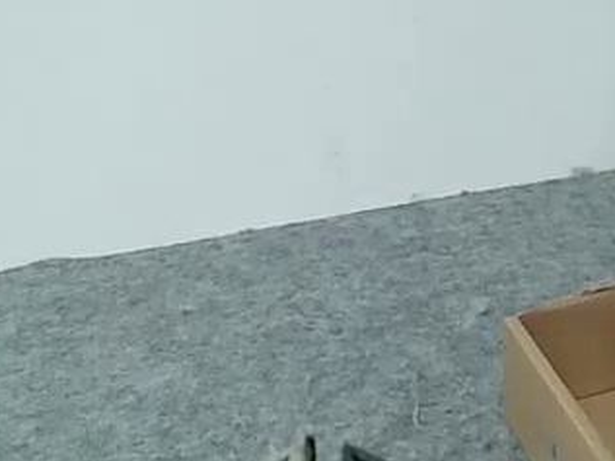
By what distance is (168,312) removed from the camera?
354 millimetres

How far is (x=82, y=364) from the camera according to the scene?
33.5cm

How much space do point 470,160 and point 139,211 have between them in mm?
163

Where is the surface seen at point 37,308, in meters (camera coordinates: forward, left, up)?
(0.361, 0.106, -0.031)

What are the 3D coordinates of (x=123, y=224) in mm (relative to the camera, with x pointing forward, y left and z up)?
(439, 88, 2)

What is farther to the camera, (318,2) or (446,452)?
(318,2)

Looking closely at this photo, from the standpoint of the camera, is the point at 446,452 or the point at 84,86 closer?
the point at 446,452

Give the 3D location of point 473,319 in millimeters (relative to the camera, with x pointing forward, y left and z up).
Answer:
(341, -65, -35)

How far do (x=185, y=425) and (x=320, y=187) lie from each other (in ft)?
0.54

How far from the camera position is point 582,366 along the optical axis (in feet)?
0.95

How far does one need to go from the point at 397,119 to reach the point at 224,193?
9.1 centimetres

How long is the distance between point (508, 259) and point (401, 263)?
0.149ft

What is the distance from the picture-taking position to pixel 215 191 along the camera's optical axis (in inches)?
17.14

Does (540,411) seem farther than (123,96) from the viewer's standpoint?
No

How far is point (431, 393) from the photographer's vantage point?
314 mm

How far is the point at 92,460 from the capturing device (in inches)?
11.77

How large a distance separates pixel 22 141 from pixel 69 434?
0.16m

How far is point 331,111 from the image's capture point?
425 millimetres

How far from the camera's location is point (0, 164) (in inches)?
16.57

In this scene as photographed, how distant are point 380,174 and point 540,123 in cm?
8.3

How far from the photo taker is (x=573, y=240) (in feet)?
1.24
